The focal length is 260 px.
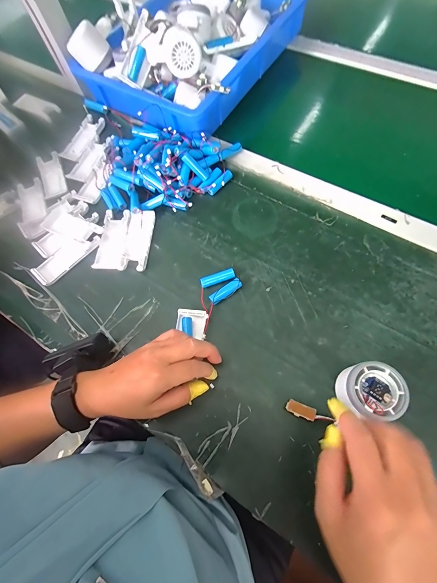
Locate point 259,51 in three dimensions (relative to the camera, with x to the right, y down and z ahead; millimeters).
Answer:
(72, -416, 458)

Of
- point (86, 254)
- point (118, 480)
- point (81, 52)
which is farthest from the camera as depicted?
point (81, 52)

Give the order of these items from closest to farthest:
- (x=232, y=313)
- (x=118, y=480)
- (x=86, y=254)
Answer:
(x=118, y=480) < (x=232, y=313) < (x=86, y=254)

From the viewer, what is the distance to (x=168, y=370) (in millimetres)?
281

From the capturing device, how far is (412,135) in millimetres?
657

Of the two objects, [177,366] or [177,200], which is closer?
[177,366]

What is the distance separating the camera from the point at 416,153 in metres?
0.670

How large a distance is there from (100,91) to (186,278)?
1.291 ft

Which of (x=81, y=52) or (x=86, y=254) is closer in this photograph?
(x=86, y=254)

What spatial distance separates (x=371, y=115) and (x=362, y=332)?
24.61 inches

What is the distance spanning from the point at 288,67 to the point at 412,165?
40.2 cm

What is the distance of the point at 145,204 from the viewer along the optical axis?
0.427 m

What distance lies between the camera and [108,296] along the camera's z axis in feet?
1.281

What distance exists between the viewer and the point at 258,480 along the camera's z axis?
29.2 centimetres

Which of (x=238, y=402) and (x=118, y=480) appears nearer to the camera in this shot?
(x=118, y=480)

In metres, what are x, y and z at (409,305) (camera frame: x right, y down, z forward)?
(0.255, 0.019, 0.347)

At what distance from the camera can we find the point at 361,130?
68.6 cm

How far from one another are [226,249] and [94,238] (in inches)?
8.04

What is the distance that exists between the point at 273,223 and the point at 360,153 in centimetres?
50.7

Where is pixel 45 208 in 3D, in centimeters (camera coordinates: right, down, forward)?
(-29.0, -13.9, 45.2)

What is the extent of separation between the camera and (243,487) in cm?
29.0

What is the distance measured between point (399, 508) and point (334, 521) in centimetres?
4.9

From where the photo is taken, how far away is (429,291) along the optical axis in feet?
1.150
